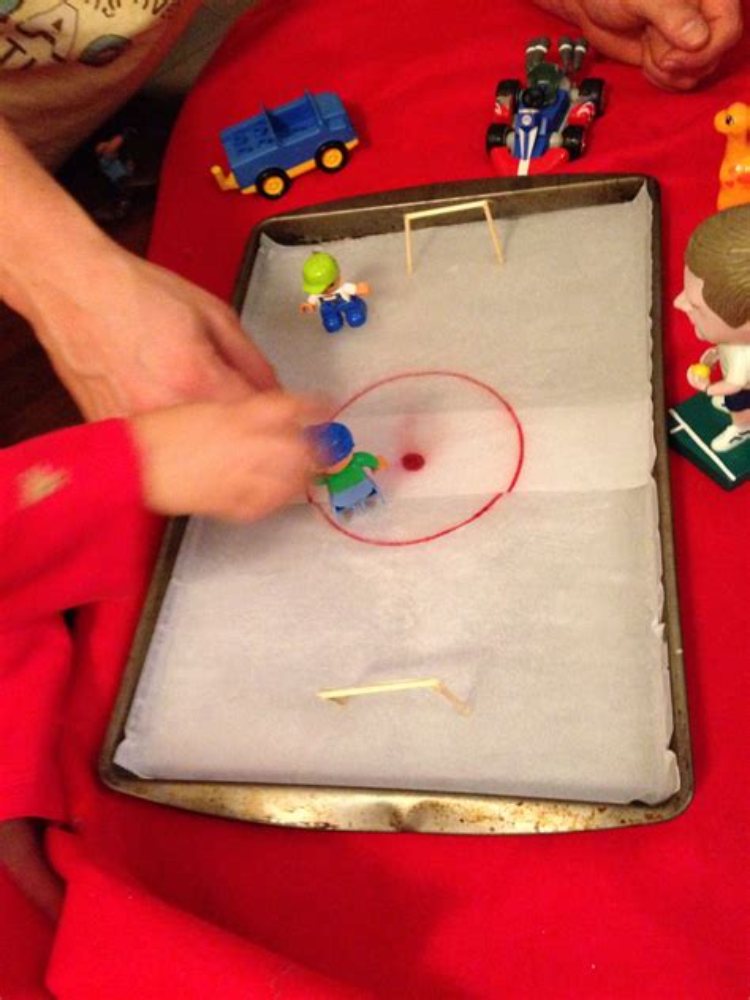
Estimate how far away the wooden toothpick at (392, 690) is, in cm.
58.3
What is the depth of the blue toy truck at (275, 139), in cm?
90.1
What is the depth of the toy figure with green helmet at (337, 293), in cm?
78.1
